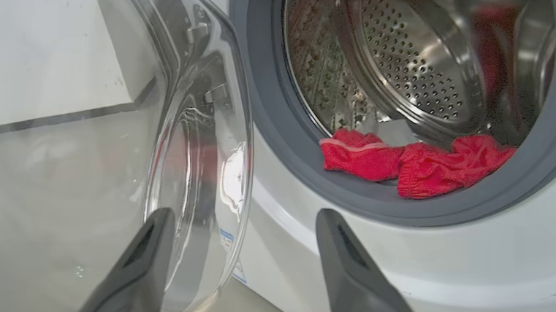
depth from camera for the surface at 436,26 roughly 597 mm
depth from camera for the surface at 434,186 roughly 358 mm
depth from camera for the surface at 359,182 roughly 420 mm
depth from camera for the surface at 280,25 roughly 433 mm
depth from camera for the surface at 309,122 roughly 477 mm
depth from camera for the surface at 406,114 roughly 686 mm
